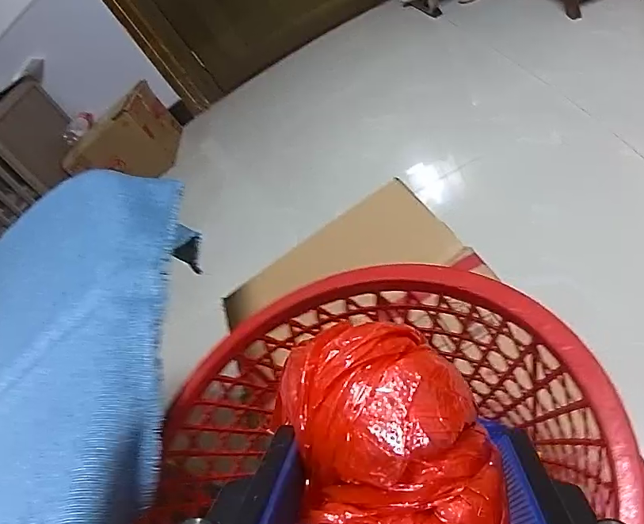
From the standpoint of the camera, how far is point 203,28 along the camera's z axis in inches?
90.05

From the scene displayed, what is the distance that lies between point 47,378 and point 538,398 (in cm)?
28.9

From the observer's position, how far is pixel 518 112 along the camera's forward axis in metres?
1.171

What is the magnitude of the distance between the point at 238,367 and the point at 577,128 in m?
1.065

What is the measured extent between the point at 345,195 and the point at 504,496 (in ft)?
4.124

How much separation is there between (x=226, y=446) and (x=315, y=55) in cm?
223.1

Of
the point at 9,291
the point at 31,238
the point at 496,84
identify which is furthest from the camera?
the point at 496,84

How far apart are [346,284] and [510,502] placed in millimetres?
162

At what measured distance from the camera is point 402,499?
97 mm

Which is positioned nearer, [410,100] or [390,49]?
[410,100]

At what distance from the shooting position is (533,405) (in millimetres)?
210

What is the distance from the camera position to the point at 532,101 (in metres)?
1.171

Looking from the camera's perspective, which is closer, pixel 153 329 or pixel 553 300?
pixel 153 329

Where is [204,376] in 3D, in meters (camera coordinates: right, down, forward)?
(-0.065, 0.061, 0.256)

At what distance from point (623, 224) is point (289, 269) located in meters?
0.691

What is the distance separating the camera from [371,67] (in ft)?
5.877

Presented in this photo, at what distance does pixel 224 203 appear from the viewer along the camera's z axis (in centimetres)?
169.6

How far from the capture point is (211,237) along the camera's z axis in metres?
1.600

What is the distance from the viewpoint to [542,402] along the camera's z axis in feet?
0.671

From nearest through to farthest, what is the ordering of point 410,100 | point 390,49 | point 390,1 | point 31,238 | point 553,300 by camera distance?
1. point 31,238
2. point 553,300
3. point 410,100
4. point 390,49
5. point 390,1

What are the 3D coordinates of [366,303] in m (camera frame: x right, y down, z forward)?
(0.023, 0.021, 0.251)

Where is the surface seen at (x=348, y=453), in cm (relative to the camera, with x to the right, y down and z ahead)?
(0.5, 4.3, 10.4)

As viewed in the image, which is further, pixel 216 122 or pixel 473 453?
pixel 216 122
